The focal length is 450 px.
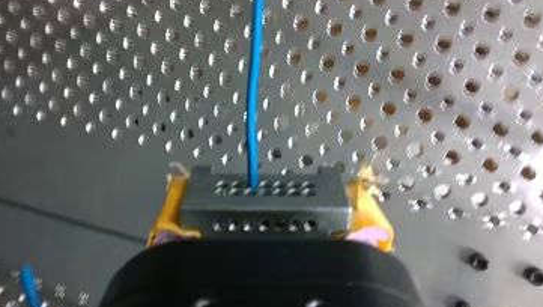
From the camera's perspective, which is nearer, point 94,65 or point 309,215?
point 309,215

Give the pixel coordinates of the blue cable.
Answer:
(253, 79)

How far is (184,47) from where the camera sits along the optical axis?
28.7 centimetres

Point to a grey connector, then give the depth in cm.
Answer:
[262, 214], 11.1 cm

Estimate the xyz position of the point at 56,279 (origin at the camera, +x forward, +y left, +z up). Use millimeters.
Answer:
(327, 158, -92)

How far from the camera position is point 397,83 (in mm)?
260

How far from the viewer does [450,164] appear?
25.8cm

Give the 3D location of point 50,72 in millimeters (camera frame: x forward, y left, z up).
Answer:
(311, 152, 55)

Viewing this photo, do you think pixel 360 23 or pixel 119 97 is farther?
pixel 119 97

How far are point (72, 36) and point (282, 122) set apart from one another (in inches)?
6.09

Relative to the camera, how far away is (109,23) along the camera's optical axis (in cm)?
29.7

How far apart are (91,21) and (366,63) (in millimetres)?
183

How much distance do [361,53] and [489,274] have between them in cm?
14.6

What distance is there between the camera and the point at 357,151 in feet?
0.88

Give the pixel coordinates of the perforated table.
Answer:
(433, 94)

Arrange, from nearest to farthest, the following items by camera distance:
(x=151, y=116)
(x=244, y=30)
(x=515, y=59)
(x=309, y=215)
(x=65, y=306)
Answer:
(x=309, y=215)
(x=515, y=59)
(x=244, y=30)
(x=151, y=116)
(x=65, y=306)

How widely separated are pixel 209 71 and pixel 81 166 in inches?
4.53

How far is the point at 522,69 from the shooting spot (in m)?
0.24

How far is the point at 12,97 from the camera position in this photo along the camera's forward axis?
32.0 centimetres

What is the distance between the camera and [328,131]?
0.27 meters
